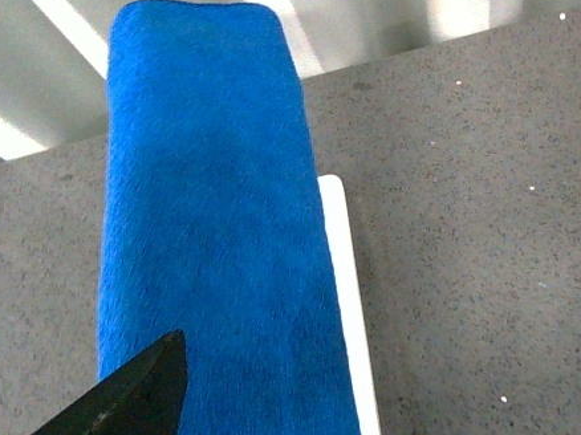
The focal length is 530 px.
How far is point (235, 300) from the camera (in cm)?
22.4
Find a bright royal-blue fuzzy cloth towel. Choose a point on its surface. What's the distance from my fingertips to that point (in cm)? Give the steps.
Where the fingertips would meet: pixel (393, 354), depth ≈ 10.2 cm
Bright royal-blue fuzzy cloth towel: pixel (216, 255), depth ≈ 23.1 cm
Forward = object depth - fingertip depth = 23.1 - 10.2 = 12.9 cm
Right of the fingertips ≈ -6.6 cm
Down from the fingertips ≈ -1.6 cm
Distance = sqrt(forward^2 + right^2 + down^2) = sqrt(12.9^2 + (-6.6)^2 + (-1.6)^2) = 14.6 cm
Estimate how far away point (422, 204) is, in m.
0.390
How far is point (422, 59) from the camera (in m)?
0.457
